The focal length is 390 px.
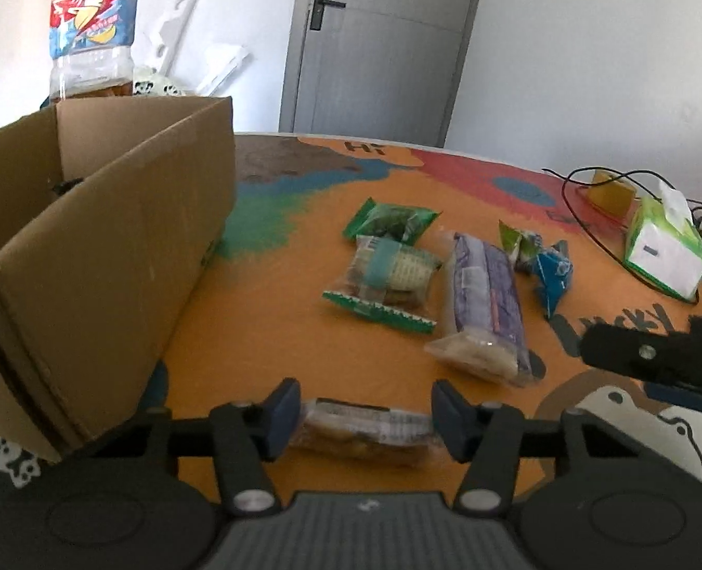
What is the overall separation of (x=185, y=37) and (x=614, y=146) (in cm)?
175.7

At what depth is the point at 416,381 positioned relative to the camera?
7.18 inches

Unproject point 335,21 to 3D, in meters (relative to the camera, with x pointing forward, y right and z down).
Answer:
(1.486, -0.086, -1.218)

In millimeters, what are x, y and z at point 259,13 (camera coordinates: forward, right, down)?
(1397, -427, -1229)

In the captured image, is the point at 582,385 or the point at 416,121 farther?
the point at 416,121

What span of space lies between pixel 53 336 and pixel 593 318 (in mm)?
311

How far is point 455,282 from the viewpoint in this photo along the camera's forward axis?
0.692ft

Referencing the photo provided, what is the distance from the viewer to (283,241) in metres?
0.268

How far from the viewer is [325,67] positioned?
5.324 ft

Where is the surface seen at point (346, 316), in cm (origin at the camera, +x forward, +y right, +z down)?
(21.3, -0.3, 1.7)

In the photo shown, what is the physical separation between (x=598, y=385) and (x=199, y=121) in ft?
0.868

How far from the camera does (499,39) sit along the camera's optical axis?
1341mm

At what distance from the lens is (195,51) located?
1.439 metres

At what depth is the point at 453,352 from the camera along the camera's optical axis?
0.175m

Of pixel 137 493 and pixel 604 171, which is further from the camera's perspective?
pixel 604 171

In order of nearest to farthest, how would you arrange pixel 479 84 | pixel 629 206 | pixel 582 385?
pixel 582 385 < pixel 629 206 < pixel 479 84

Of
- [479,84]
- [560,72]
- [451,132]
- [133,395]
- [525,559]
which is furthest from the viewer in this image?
[451,132]

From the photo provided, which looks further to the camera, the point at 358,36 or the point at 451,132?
the point at 451,132

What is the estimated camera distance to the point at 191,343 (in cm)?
18.0

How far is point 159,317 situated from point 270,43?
70.02 inches

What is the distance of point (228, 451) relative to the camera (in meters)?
0.076

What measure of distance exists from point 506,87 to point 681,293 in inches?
53.74
